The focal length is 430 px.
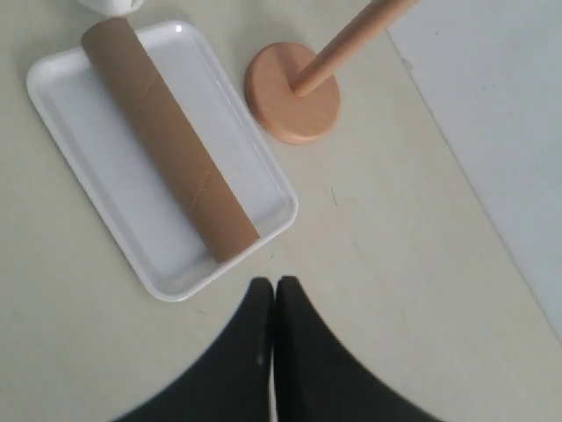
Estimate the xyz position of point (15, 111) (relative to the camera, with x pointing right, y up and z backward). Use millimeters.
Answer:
(-242, 76, -399)

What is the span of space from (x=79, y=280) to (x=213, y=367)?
362mm

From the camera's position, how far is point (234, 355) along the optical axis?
78 millimetres

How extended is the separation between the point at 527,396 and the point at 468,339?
0.128m

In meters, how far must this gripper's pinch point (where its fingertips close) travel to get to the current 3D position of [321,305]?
0.392

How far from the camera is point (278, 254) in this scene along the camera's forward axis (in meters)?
0.488

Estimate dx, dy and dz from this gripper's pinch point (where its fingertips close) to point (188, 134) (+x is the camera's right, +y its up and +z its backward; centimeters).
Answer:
(-8.6, 8.8, -28.9)

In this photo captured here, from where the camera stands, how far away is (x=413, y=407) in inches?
2.43

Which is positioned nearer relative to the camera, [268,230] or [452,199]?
[268,230]

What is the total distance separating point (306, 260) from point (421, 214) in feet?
0.665

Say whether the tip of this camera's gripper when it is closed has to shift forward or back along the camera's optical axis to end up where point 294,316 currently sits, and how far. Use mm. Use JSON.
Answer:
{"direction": "back", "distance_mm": 27}

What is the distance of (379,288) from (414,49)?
351 mm

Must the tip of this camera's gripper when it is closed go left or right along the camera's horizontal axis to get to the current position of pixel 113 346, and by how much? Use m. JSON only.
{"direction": "left", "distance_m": 0.148}

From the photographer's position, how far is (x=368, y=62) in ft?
2.067

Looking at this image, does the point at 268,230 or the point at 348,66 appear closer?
the point at 268,230

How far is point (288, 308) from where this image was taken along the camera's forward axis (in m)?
0.097

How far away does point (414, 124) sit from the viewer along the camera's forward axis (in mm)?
646

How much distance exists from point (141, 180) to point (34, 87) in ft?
0.418

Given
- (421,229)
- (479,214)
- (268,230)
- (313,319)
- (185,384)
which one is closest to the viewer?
(185,384)

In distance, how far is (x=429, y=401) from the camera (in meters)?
0.531

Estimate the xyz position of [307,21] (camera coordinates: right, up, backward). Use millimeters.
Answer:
(38, 234, -592)

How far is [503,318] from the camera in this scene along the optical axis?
627 mm

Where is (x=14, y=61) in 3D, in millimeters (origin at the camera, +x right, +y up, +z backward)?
(-248, 123, -409)

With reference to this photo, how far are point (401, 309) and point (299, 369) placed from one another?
51.1cm

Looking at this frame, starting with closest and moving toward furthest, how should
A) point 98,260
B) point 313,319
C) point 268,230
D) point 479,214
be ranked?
point 313,319 < point 98,260 < point 268,230 < point 479,214

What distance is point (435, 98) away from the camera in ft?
2.123

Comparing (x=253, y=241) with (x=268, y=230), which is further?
(x=268, y=230)
